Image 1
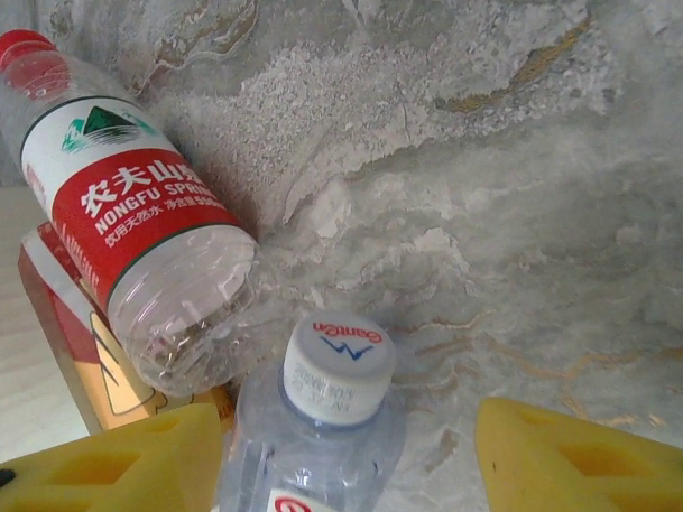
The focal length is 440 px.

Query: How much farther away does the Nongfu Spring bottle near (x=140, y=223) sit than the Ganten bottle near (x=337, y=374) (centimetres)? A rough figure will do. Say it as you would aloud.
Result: four centimetres
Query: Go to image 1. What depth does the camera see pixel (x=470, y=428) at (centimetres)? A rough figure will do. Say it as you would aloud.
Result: fourteen centimetres
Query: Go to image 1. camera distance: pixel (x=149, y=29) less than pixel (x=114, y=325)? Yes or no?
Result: no
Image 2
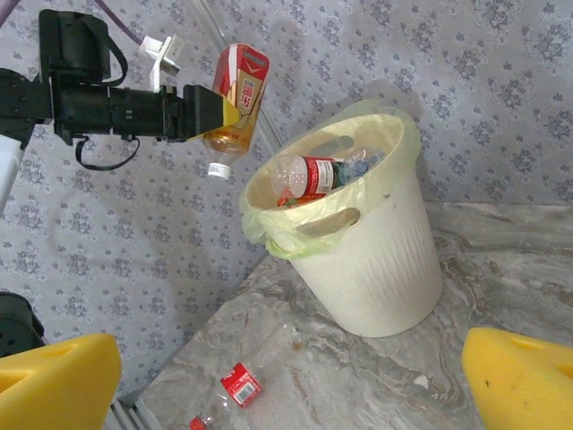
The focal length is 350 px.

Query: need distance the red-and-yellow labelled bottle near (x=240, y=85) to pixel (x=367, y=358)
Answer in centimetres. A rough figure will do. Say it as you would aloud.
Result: forty-six centimetres
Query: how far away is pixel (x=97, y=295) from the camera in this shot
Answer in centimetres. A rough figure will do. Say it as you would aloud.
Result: seventy-five centimetres
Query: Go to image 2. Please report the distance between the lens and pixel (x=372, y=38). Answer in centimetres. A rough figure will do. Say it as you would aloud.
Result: sixty-five centimetres
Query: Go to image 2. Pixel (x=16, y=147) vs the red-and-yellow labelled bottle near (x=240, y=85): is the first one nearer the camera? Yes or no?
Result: yes
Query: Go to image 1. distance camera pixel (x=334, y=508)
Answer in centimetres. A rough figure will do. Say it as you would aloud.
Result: twelve centimetres
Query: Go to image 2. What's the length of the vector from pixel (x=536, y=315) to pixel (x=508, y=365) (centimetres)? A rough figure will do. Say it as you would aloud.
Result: fifty-three centimetres
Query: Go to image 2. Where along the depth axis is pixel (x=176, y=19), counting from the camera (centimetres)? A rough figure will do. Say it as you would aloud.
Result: eighty-one centimetres
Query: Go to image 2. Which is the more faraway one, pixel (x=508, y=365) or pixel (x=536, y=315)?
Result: pixel (x=536, y=315)
